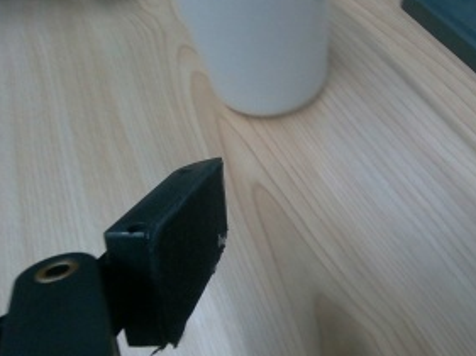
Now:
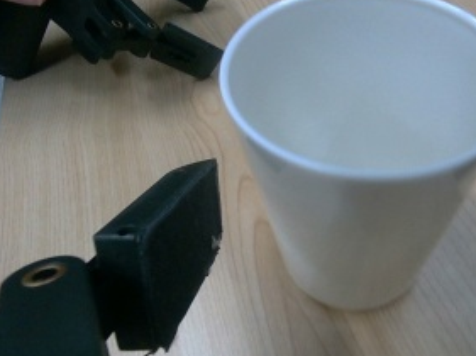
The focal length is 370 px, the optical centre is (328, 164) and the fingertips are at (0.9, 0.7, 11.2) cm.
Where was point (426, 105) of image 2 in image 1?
out of view
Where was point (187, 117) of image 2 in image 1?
[131, 10]
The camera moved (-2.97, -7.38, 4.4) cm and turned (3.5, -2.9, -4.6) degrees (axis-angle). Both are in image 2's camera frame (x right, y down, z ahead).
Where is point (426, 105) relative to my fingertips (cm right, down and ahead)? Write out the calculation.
Match in image 1: out of view, so can't triangulate
Estimated depth: about 13.1 cm
Right of the camera = (x - centre x) * depth / focal length = (426 - 328) * 13.1 / 370 = 3.5 cm
Down from the camera = (y - centre y) * depth / focal length = (105 - 164) * 13.1 / 370 = -2.1 cm
From the fingertips = (right, down, depth) - fingertips = (3.5, -2.1, 13.1) - (0.9, 0.7, 11.2) = (2.6, -2.8, 1.9) cm
Is that point where the fingertips would close? no
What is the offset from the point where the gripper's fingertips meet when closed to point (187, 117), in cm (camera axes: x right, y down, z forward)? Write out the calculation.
Match in image 1: (131, 10)
Lens distortion: small
Corrected for the turn = (131, 10) rotated by (-3.5, 2.9, 4.6) degrees = (170, 25)
Disparity in y = 25 - 117 = -92 px
Pixels from centre = 25 - 164 = -139 px
Depth = (focal length * move down - pixels from centre * move ahead) / disparity = (370 * (-7.38) - (-139) * 4.4) / (-92) = (-2730.6 - (-611.6)) / (-92) = -2119 / (-92) = 23.0 cm
Right of the camera = (x - centre x) * depth / focal length = (187 - 328) * 23.0 / 370 = -8.8 cm
Down from the camera = (y - centre y) * depth / focal length = (117 - 164) * 23.0 / 370 = -2.9 cm
From the fingertips = (right, down, depth) - fingertips = (-8.8, -2.9, 23.0) - (0.9, 0.7, 11.2) = (-9.7, -3.6, 11.8) cm
Is that point where the fingertips would close? no
